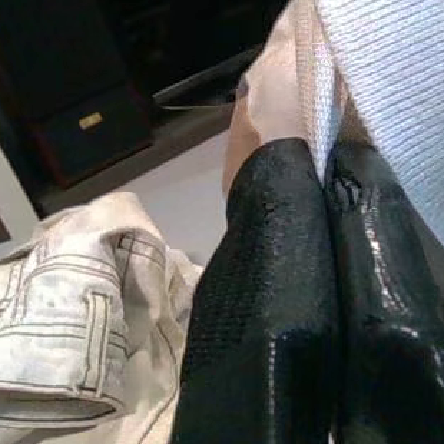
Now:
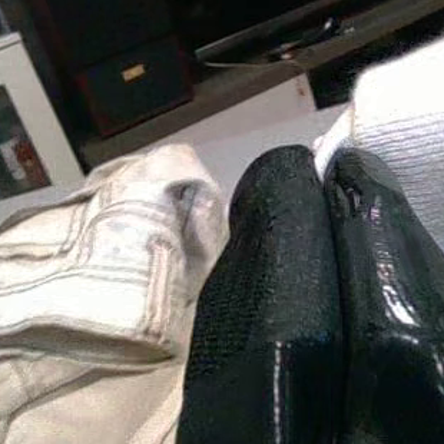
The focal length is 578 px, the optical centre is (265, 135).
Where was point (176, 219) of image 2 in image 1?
[114, 269]
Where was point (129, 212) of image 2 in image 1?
[65, 265]
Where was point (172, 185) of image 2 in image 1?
[109, 235]
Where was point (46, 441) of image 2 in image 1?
out of view
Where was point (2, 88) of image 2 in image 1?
out of view
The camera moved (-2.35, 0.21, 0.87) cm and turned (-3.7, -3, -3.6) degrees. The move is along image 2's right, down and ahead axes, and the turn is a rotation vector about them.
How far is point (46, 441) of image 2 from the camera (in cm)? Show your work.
In image 1: out of view, so can't triangulate
Estimated depth: about 29.5 cm
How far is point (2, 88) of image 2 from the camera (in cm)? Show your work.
In image 1: out of view, so can't triangulate
Estimated depth: about 115.9 cm
